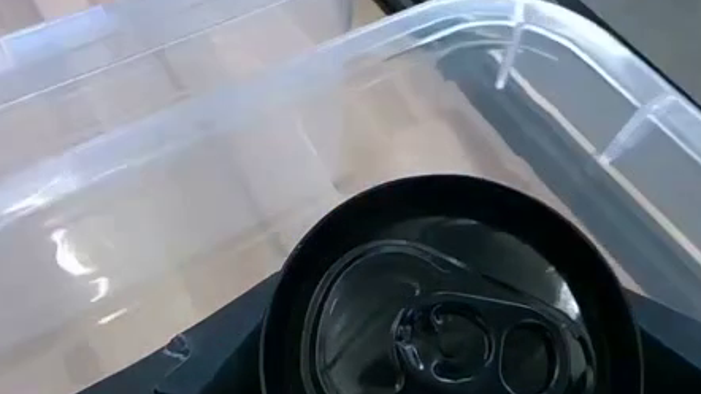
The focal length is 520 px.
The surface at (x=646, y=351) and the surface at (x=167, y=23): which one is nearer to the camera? the surface at (x=646, y=351)
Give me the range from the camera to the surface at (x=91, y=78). about 32.3 cm
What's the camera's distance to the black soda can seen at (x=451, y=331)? about 7.8 cm
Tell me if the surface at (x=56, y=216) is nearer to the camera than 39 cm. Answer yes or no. yes
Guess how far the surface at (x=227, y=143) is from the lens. about 29.7 cm
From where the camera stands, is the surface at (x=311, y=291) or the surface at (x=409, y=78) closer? the surface at (x=311, y=291)
